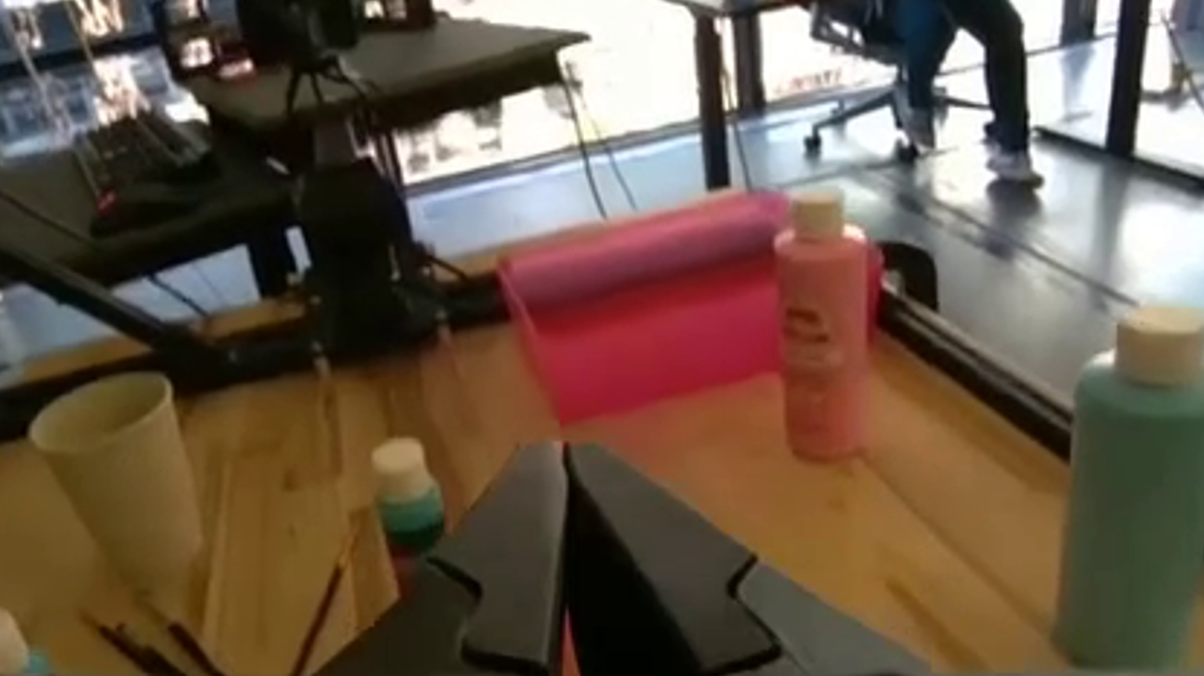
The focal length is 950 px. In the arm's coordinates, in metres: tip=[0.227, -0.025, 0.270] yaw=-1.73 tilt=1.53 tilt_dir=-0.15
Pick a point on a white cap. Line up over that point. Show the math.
White cap: at (1159, 352)
Spot straight below the gripper: below the picture
Offset right in the picture ≈ 0.210 m
Offset up in the picture ≈ 0.216 m
Picture right, in the arm's axes = (cos(yaw), sin(yaw)) = (cos(-1.73), sin(-1.73)) = (-0.159, -0.987)
Picture up, in the arm's axes = (-sin(yaw), cos(yaw)) = (0.987, -0.159)
Move = offset right * picture right + offset up * picture up = 0.210 * (-0.159, -0.987) + 0.216 * (0.987, -0.159) = (0.180, -0.242) m
Target = tip + move = (0.227, -0.025) + (0.180, -0.242) = (0.407, -0.267) m
Distance to move = sqrt(0.180^2 + (-0.242)^2) = 0.302 m
Already lined up (within 0.02 m)? 0.302 >= 0.02, so no
